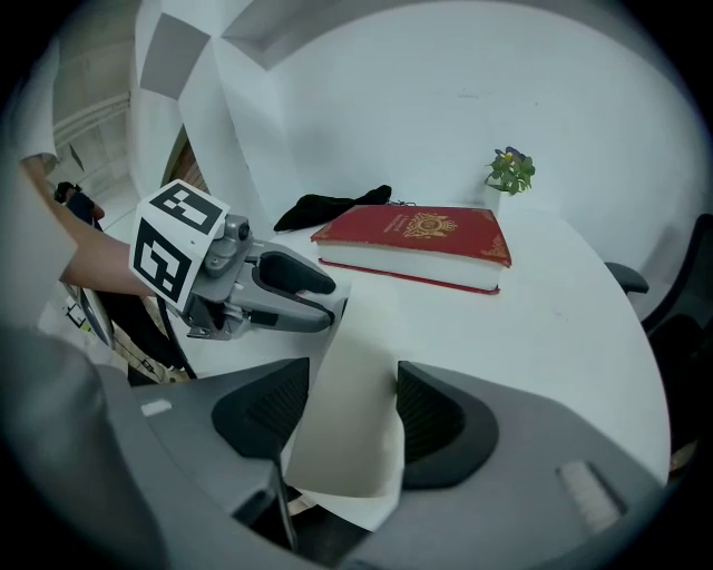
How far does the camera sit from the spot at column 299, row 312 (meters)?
0.140
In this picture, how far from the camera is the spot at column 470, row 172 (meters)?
0.333
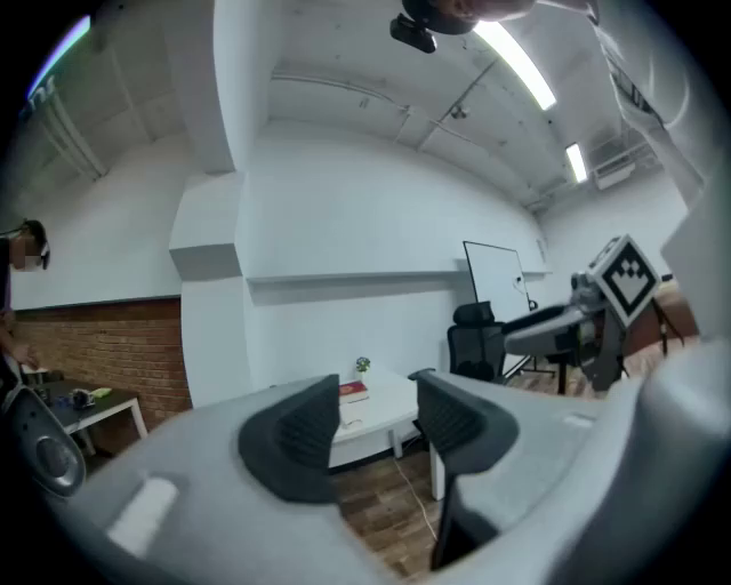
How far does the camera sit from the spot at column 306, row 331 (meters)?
1.051
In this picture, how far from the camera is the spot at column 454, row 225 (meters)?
1.545
